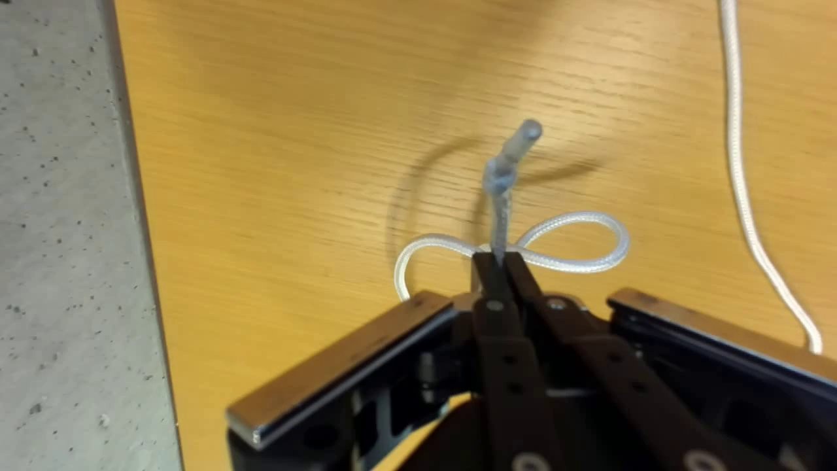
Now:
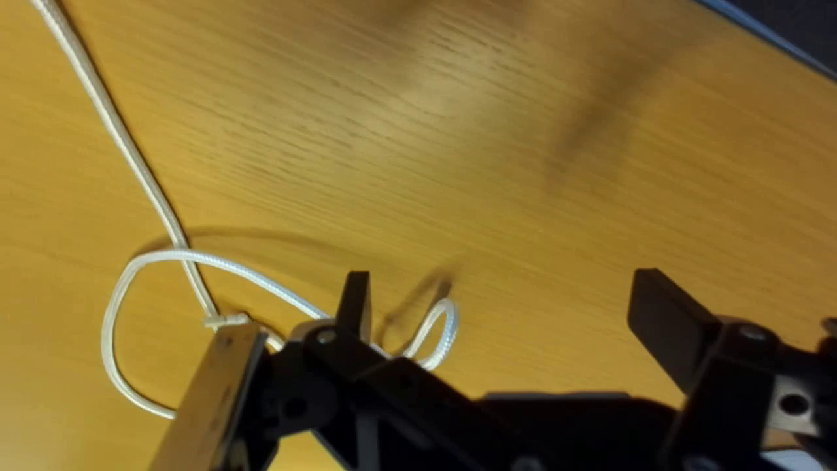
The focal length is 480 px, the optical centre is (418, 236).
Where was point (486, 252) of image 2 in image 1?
out of view
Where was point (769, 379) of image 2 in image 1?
on the gripper
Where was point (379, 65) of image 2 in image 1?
out of view
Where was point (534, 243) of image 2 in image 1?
out of view
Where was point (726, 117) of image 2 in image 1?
out of view
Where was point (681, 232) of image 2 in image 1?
out of view
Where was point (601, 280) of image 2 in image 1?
out of view
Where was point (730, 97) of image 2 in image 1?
out of view
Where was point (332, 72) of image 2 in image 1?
out of view
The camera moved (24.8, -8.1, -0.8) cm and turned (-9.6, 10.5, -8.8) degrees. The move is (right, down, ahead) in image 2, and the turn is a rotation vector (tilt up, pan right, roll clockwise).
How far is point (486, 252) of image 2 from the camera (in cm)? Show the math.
Match in image 1: out of view, so can't triangulate
Estimated depth ≈ 24.8 cm
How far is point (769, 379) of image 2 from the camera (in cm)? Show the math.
Match in image 1: it moves with the camera, so can't triangulate
Estimated depth ≈ 9.0 cm
